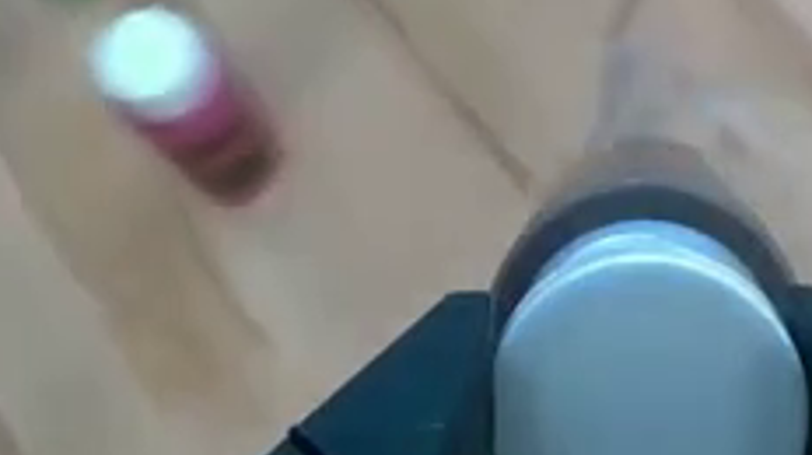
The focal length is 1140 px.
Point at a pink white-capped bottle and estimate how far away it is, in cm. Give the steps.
Location: (173, 82)
Endpoints: (151, 140), (228, 64)
Size in the image = √((228 - 151)² + (140 - 64)²) = 108 px
True size ≈ 3.1 cm
Depth = focal length · true size / size in the image = 1140 · 3.1 / 108 = 32.7 cm
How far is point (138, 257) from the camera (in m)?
0.392
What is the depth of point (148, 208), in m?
0.397
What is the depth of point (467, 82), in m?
0.413
